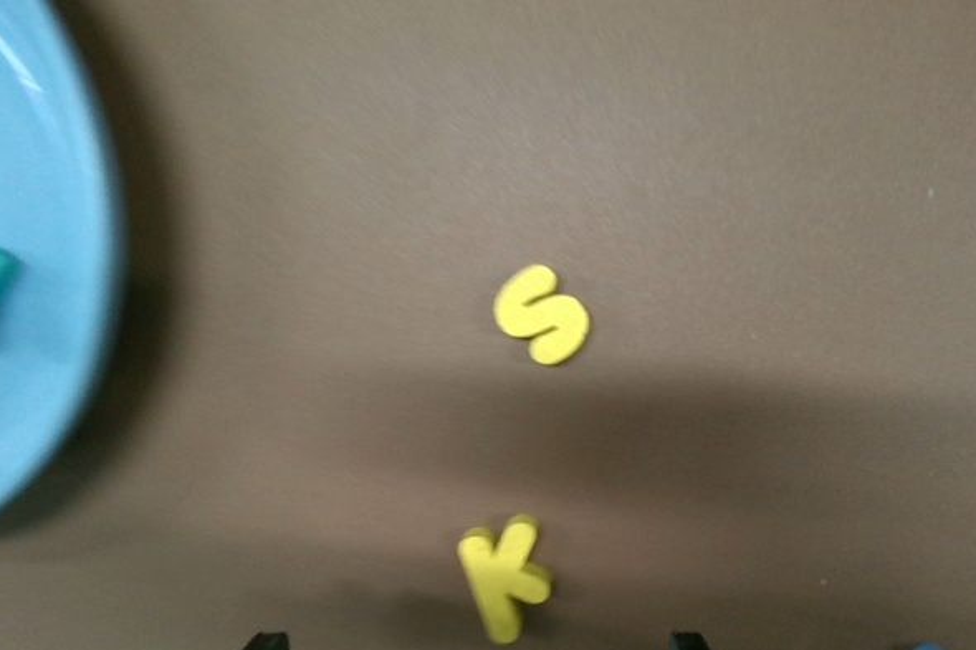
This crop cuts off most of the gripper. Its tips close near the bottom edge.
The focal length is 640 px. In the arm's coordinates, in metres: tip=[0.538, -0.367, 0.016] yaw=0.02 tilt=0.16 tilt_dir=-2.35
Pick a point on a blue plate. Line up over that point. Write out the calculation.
Blue plate: at (50, 174)
Going straight down, the gripper lands at: (492, 611)
Gap right in the picture: about -0.118 m
Gap up in the picture: about 0.122 m
Picture right, in the arm's axes = (cos(yaw), sin(yaw)) = (cos(0.02), sin(0.02)) = (1.000, 0.020)
Picture up, in the arm's axes = (-sin(yaw), cos(yaw)) = (-0.020, 1.000)
Move = gap right * picture right + gap up * picture up = -0.118 * (1.000, 0.020) + 0.122 * (-0.020, 1.000) = (-0.120, 0.120) m
New position = tip + move = (0.538, -0.367) + (-0.120, 0.120) = (0.418, -0.247) m
Length of the move = sqrt((-0.120)^2 + 0.120^2) = 0.170 m
Lined up before the move (within 0.02 m)? 0.170 >= 0.02, so no
